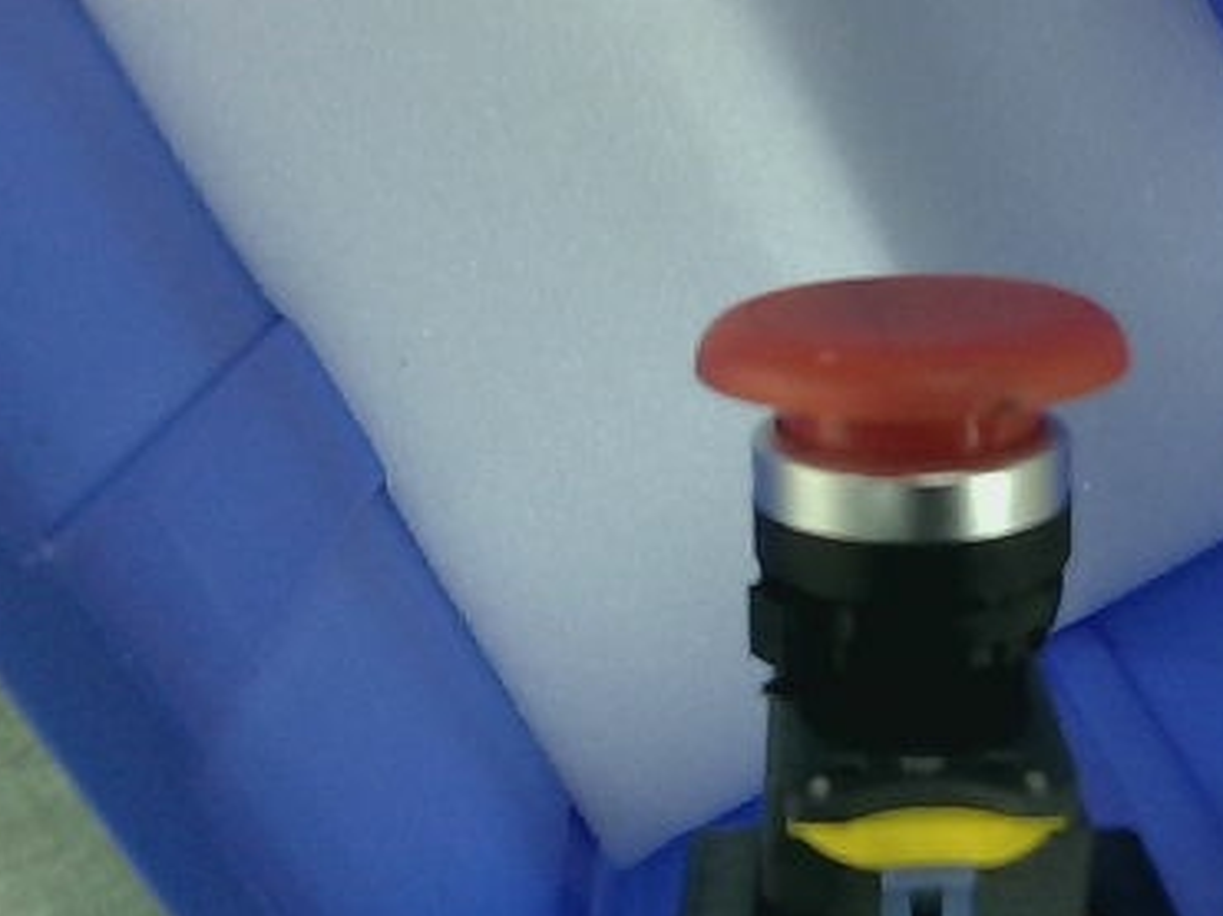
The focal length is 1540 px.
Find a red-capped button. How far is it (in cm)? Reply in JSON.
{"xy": [920, 368], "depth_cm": 13.9}
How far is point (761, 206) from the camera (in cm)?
27.4
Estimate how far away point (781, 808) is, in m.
0.14
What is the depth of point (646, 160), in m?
0.27
